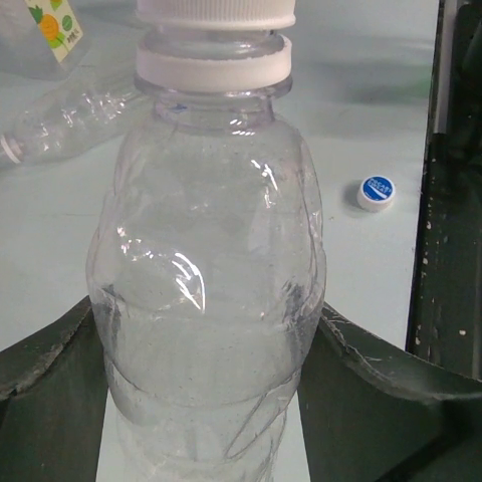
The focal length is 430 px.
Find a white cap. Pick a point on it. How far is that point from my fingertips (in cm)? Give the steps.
Where the fingertips would meet: pixel (206, 293), depth ≈ 14.9 cm
White cap: pixel (197, 75), depth ≈ 7.5 cm
Ahead = object depth − fingertip depth = 7.5 − 14.9 = -7.4 cm
Right of the fingertips ≈ 0.0 cm
Down from the fingertips ≈ -4.7 cm
Straight-line distance = √(ahead² + right² + down²) = √((-7.4)² + 0.0² + (-4.7)²) = 8.8 cm
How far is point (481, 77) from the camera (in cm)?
37.8
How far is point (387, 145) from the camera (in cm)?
40.4
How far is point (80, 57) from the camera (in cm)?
52.4
